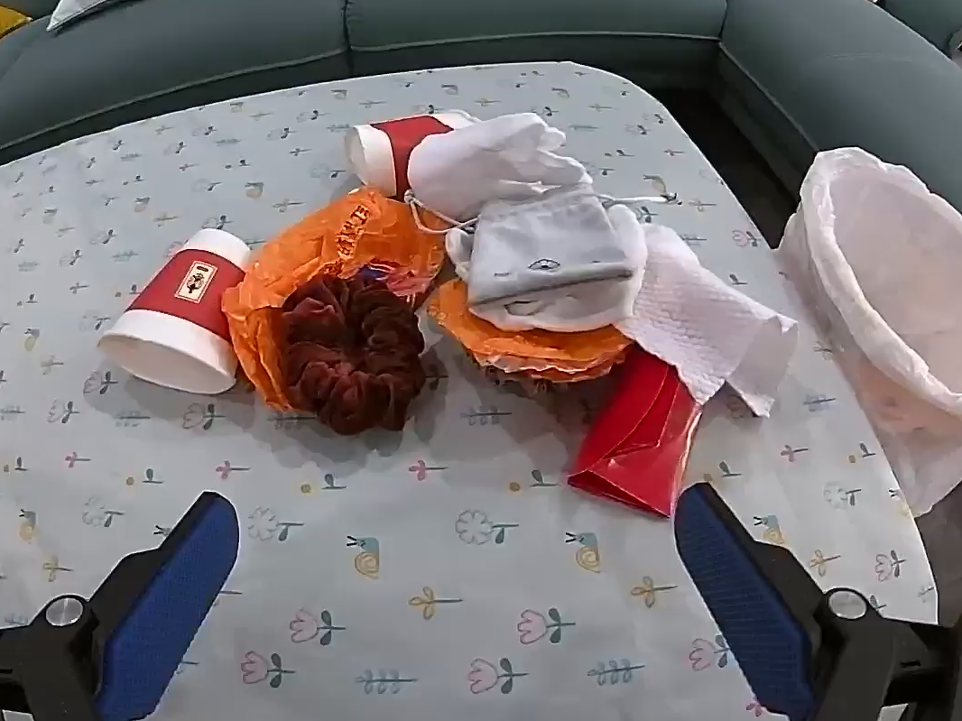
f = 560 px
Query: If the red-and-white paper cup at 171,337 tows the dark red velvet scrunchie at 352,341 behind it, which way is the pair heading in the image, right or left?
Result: left
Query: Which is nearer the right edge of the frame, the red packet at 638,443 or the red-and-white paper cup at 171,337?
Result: the red packet
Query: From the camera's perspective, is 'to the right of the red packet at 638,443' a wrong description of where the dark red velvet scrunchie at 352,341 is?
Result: yes
